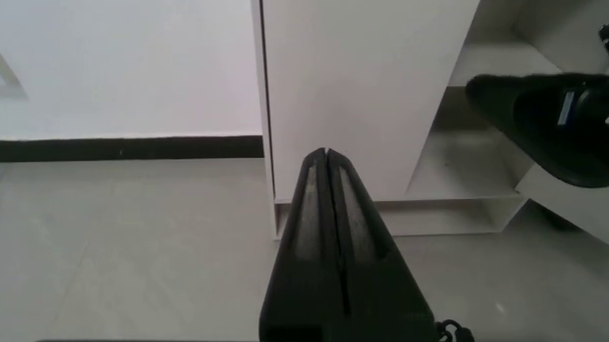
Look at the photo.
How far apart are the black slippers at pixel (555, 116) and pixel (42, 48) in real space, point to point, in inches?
Approximately 36.9 inches.
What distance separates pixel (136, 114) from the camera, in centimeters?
Estimated at 79.7 centimeters.
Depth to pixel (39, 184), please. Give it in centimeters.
82.9 centimeters from the camera.
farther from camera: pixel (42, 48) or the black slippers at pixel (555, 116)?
It would be pixel (42, 48).
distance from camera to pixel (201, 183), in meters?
0.847 meters from the camera.
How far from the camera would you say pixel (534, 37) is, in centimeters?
65.1 centimeters.
